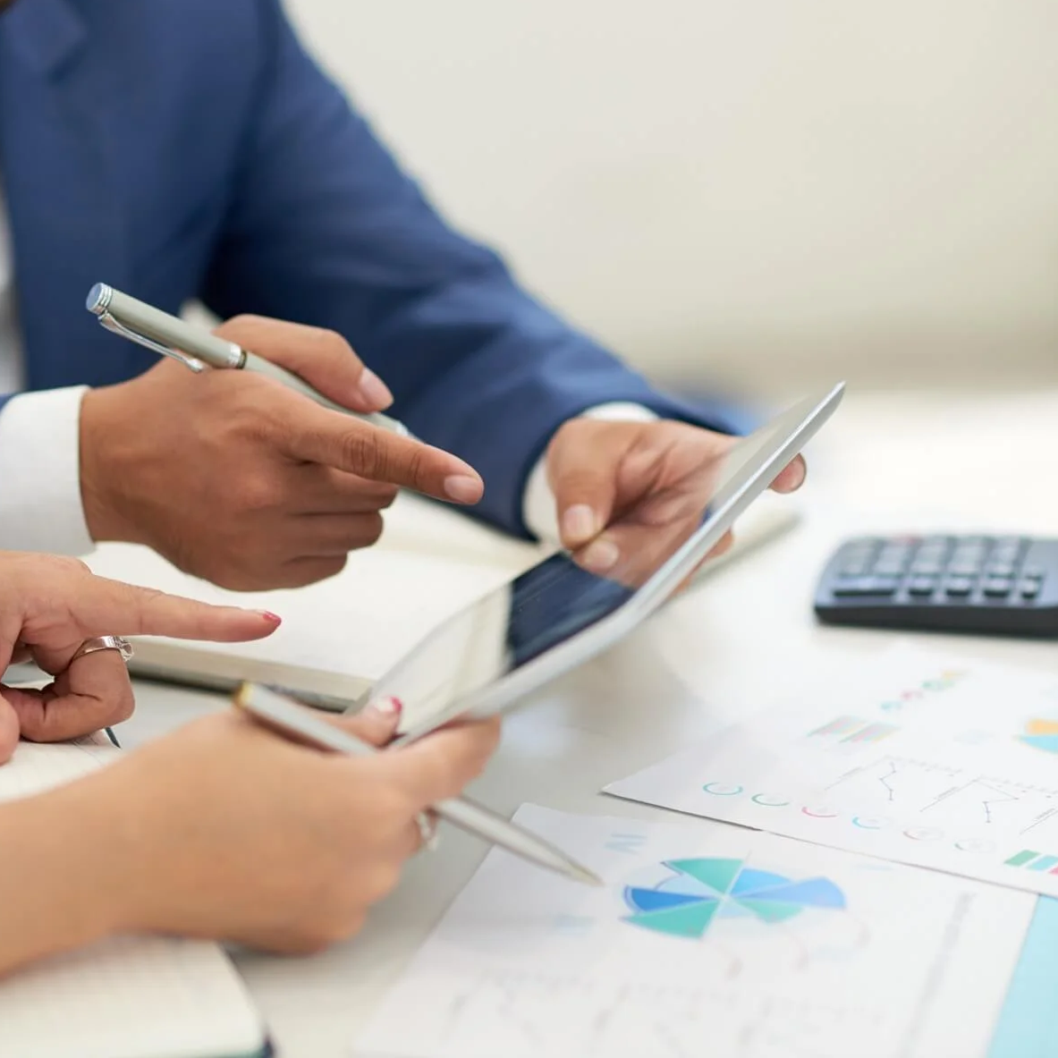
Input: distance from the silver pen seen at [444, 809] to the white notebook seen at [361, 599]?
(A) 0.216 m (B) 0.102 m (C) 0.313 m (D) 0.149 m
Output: (C) 0.313 m
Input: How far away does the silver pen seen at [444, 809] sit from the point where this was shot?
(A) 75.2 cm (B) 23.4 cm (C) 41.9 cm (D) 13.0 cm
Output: (A) 75.2 cm
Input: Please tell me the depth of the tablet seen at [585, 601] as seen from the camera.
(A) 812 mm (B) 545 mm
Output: (A) 812 mm
